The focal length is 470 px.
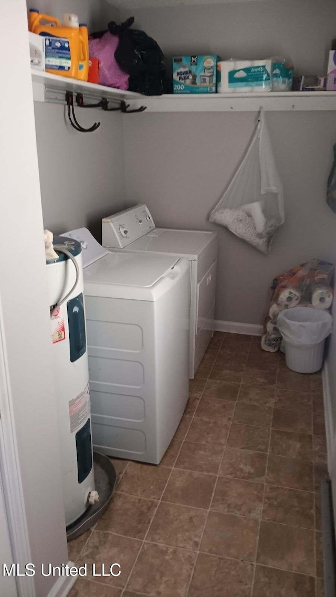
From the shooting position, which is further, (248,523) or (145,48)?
(145,48)

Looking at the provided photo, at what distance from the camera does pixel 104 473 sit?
2.11 meters

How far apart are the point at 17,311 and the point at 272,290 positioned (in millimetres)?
2460

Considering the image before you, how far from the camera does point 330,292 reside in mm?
2916

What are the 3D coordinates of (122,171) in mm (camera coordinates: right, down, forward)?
(-327, -910, 3348)

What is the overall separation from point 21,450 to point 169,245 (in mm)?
1770

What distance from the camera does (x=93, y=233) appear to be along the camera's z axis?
2869 mm

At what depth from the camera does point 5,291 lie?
45.2 inches

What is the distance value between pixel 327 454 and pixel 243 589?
86cm

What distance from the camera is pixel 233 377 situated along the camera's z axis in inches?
116

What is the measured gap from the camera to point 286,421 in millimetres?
2498

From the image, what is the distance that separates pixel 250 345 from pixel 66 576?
2100 millimetres

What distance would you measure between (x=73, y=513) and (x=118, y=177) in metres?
2.23

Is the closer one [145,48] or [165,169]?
[145,48]

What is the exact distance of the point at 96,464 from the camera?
216 centimetres

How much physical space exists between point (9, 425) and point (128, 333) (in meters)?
0.85

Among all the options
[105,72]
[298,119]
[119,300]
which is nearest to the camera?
[119,300]

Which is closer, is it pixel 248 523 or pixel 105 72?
pixel 248 523

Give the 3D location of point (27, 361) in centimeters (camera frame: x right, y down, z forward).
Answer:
(-38, 17, 127)

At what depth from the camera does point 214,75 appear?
2895mm

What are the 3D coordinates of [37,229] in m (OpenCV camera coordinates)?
(-0.36, -0.19, 1.27)

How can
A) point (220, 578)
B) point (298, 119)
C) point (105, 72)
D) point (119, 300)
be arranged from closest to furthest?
point (220, 578) → point (119, 300) → point (105, 72) → point (298, 119)

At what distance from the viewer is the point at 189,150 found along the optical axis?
323 centimetres
